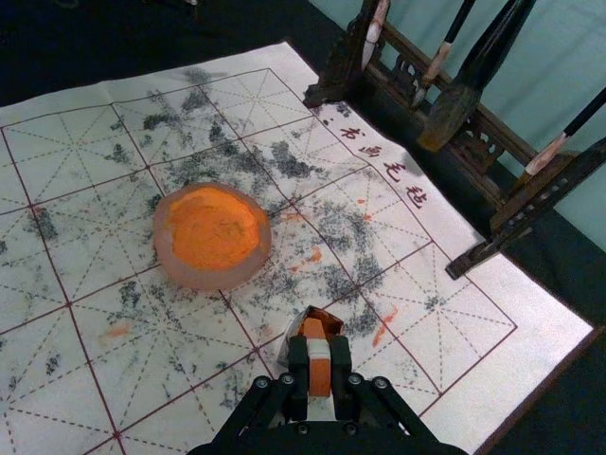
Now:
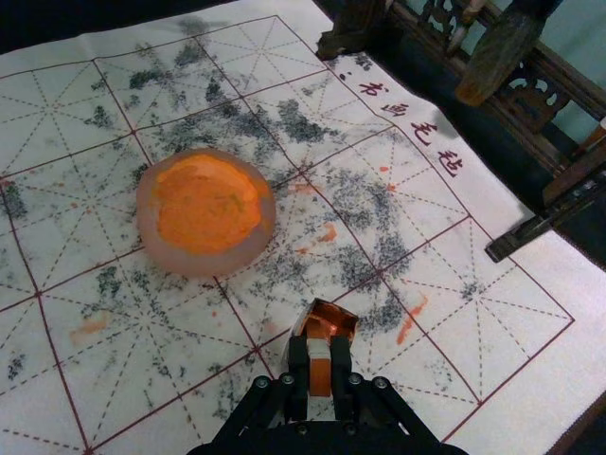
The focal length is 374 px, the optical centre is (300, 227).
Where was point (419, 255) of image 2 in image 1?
[391, 273]
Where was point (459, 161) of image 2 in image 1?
[424, 195]
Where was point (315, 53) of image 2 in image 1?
[303, 101]
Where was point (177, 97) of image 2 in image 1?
[184, 137]
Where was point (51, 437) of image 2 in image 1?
[84, 422]
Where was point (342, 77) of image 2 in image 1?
[325, 122]
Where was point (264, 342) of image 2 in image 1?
[262, 344]
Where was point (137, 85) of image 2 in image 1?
[150, 127]
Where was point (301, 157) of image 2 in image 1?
[291, 191]
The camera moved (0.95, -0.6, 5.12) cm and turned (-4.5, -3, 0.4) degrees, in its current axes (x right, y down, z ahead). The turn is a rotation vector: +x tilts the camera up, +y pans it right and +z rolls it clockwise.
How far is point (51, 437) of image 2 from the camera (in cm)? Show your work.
In image 1: (84, 422)
Lens distortion: small
Without the rotation = (84, 422) rotated by (4.5, 3, -0.4) degrees = (118, 383)
Parallax in x = 118 − 51 = 67 px
Pixels from centre = 118 − 300 = -182 px
Depth = (focal length × move right − pixels from centre × move ahead) ÷ parallax = (374 × 0.95 − (-182) × 5.12) ÷ 67 = (355.3 − (-931.84)) ÷ 67 = 1287.14 ÷ 67 = 19.2 cm
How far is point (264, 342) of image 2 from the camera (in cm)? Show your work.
In image 1: (262, 344)
Lens distortion: small
Without the rotation = (262, 344) rotated by (4.5, 3, -0.4) degrees = (283, 312)
Parallax in y = 312 − 342 = -30 px
Pixels from centre = 312 − 227 = 85 px
Depth = (focal length × move down − pixels from centre × move ahead) ÷ parallax = (374 × (-0.6) − 85 × 5.12) ÷ (-30) = (-224.4 − 435.2) ÷ (-30) = -659.6 ÷ (-30) = 22.0 cm
